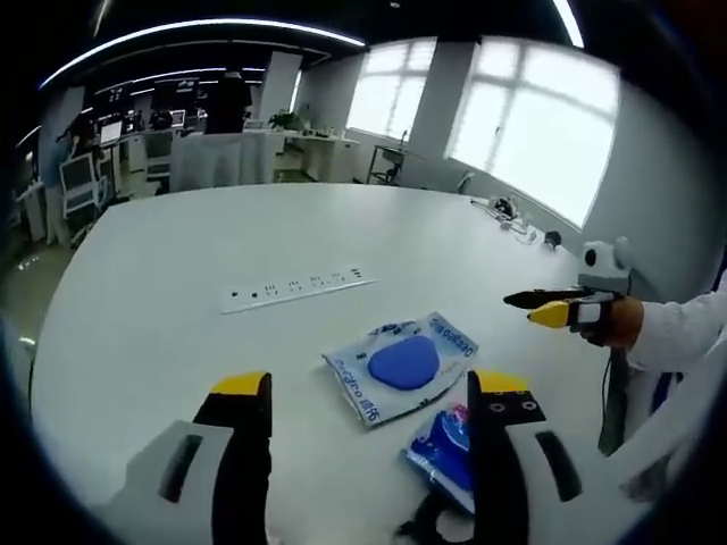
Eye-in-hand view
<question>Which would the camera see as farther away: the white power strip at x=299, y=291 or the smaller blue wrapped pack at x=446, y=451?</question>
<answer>The white power strip lies farther out.</answer>
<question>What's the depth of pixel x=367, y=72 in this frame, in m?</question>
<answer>3.191 m or so.</answer>
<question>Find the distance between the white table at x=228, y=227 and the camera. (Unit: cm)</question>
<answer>The depth is 49.5 cm.</answer>
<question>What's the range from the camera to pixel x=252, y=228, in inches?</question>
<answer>Pixel x=252, y=228 sits about 20.2 in away.</answer>
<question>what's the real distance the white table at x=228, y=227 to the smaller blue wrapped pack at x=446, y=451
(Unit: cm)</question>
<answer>Close to 59.6 cm.</answer>
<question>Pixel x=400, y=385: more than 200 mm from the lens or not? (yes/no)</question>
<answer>yes</answer>
